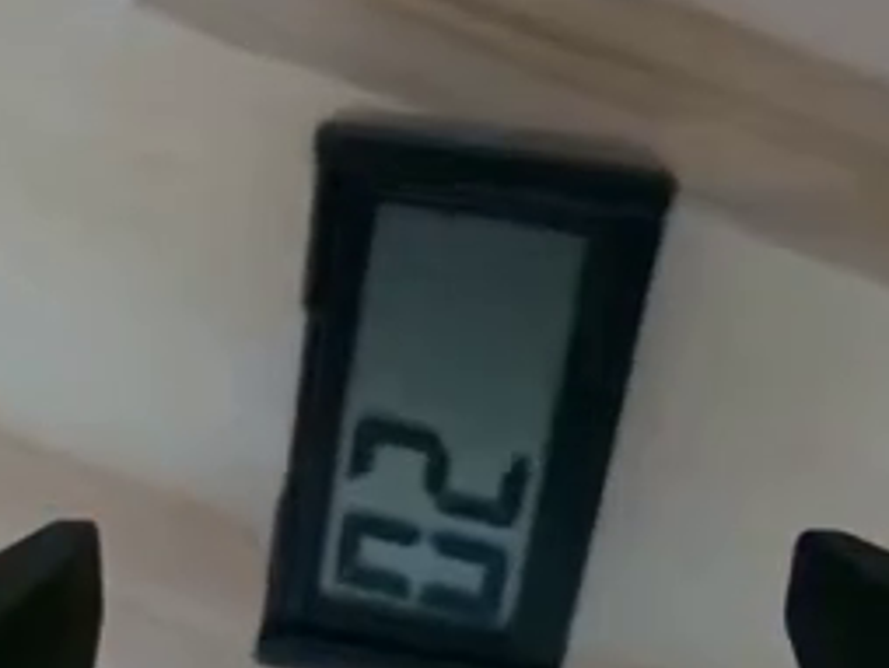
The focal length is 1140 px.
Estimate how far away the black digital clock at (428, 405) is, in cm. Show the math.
Real span ≈ 3.5 cm
Endpoints: (297, 379), (613, 442)
Span in pixels = sqrt((613 - 297)^2 + (442 - 379)^2) = 322 px
Depth = focal length * real span / span in pixels = 1140 * 3.5 / 322 = 12.4 cm
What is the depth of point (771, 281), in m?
0.126
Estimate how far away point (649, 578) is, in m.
0.140
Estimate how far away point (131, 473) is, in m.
0.144
